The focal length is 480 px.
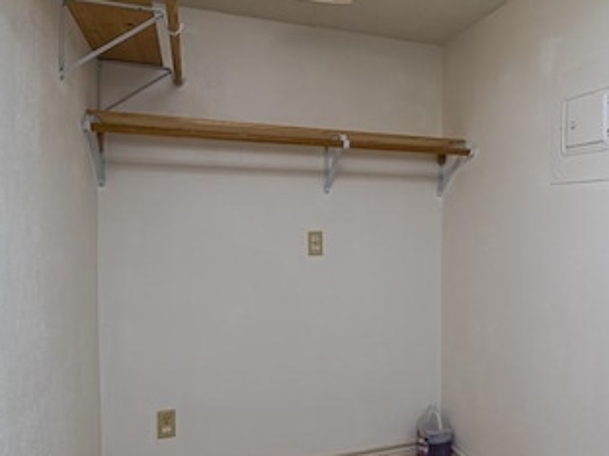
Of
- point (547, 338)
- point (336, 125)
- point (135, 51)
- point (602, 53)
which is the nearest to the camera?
point (602, 53)

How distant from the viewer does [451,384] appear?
259 cm

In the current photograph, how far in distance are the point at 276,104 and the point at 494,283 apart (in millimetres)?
1431

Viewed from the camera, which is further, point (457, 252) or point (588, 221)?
point (457, 252)

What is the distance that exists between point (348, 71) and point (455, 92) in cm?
61

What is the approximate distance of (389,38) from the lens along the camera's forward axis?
2.63m

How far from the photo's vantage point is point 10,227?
4.08 feet

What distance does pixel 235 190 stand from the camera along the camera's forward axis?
2481 mm

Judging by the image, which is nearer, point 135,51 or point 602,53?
point 602,53

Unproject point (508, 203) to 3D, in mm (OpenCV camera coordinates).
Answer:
(960, -113, 2092)

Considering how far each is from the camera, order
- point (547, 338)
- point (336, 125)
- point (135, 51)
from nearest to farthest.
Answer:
point (547, 338)
point (135, 51)
point (336, 125)

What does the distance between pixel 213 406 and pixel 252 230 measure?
880mm

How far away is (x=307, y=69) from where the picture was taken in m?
2.55

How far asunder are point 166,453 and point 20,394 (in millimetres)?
1315

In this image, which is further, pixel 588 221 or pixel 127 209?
pixel 127 209

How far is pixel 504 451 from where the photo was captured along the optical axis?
212 cm

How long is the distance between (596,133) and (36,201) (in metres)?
1.79

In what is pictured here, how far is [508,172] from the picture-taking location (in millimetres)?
2091

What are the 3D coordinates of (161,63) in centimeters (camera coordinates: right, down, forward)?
(-63, -76, 233)

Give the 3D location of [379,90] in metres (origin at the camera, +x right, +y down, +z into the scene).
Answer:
(0.45, -0.77, 2.64)

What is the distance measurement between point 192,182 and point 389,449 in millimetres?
1779

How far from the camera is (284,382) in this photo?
2533mm

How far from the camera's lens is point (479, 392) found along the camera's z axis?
7.65 feet
